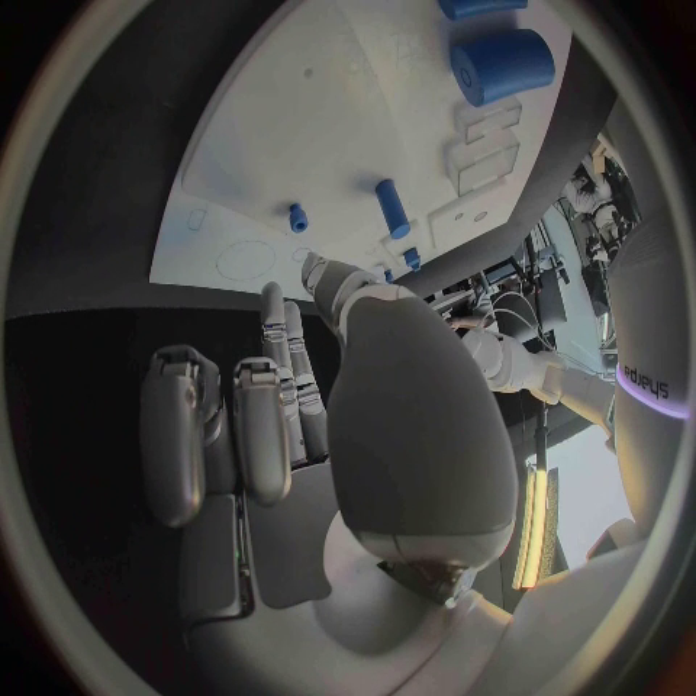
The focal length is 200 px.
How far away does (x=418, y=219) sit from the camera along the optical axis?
216 millimetres

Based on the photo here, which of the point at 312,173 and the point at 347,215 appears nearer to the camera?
the point at 312,173

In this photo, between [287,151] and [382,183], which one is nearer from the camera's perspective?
[287,151]

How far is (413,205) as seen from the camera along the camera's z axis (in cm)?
18.9

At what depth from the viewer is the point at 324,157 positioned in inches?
4.31

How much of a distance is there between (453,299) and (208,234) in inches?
71.96

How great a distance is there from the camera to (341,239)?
209 millimetres

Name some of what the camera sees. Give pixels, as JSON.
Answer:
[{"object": "cylinder", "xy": [499, 65]}]

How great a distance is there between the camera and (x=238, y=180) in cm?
9.8

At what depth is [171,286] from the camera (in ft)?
0.543

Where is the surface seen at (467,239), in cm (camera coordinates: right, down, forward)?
(23.7, -16.4, 30.5)

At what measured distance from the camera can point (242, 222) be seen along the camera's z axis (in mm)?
143

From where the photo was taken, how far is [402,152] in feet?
0.401

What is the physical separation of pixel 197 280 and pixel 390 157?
218 millimetres

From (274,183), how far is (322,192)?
4.1 centimetres

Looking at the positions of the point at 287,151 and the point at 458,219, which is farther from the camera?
the point at 458,219

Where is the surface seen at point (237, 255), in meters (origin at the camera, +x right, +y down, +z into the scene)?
(-0.110, -0.076, 0.177)

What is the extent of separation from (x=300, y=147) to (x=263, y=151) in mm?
24
